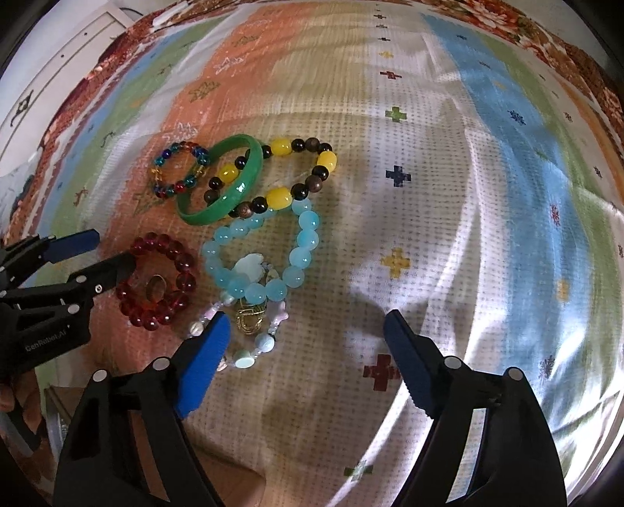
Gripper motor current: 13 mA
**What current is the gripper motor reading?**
The gripper motor current reads 13 mA.

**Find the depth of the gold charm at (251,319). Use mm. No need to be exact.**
Looks like 123 mm.

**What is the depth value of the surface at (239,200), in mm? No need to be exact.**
Roughly 131 mm from the viewpoint.

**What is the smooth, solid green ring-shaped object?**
It looks like a green bangle.

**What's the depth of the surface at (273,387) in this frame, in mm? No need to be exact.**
112 mm or so.

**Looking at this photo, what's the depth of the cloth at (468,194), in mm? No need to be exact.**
Close to 123 mm.

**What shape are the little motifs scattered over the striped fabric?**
They are shaped like small crosses or plus signs.

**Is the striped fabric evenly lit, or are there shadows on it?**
It isn't evenly lit; there are soft shadows and some brighter patches on it.

